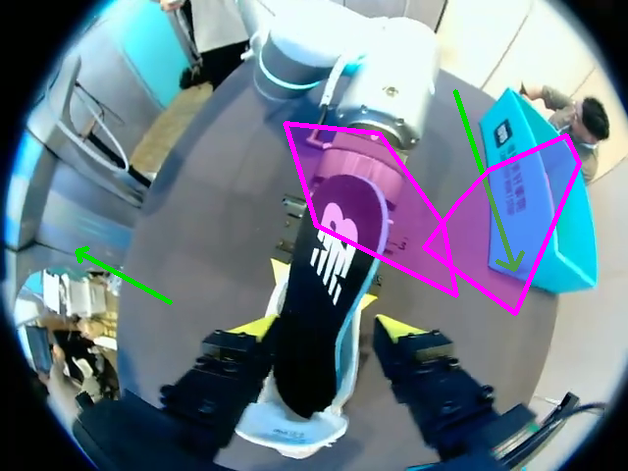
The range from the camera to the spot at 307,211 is 13.3 centimeters.
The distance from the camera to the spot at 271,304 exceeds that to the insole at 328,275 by 4.7 centimeters.
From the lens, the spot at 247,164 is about 30.0 centimeters away.
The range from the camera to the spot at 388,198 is 13.1 centimeters.
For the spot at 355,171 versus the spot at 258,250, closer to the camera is the spot at 355,171.
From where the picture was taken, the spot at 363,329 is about 24.8 centimeters away.
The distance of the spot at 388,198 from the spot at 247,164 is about 25.7 centimeters.
